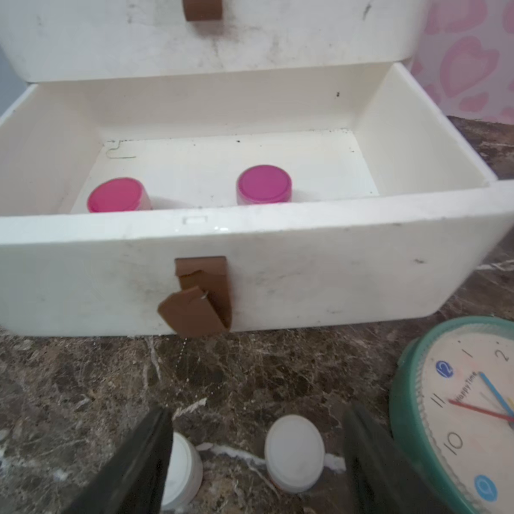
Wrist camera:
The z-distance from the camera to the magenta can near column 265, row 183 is 17 cm.
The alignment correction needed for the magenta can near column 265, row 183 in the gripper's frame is 1 cm to the right and 5 cm up.
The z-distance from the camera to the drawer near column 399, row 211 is 11 cm.
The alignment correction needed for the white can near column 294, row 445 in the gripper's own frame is 2 cm to the right and 7 cm down.
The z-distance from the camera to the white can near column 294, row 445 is 16 cm.
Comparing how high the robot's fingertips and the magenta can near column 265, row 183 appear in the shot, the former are lower.
